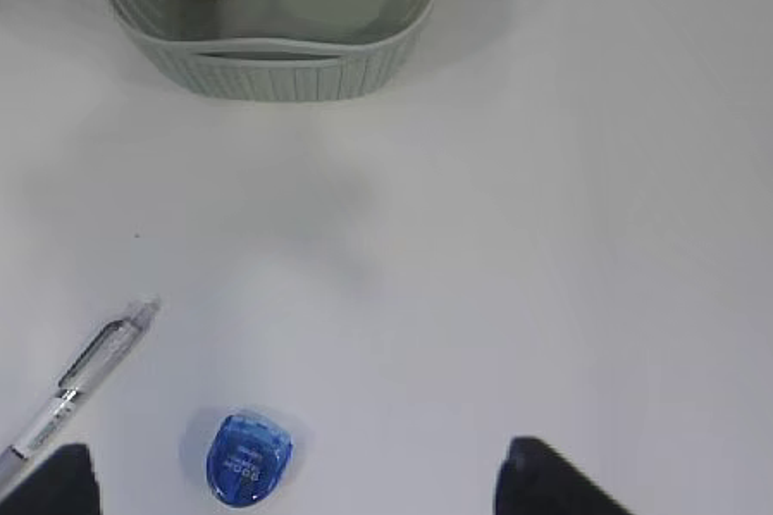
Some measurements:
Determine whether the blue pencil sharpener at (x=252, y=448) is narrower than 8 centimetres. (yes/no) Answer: yes
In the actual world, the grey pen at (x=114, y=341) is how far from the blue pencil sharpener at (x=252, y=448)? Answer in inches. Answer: Just about 3.5 inches.
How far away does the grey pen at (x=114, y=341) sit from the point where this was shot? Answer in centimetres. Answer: 42.3 centimetres or so.
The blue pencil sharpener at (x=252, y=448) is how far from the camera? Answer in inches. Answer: Estimated at 15.8 inches.
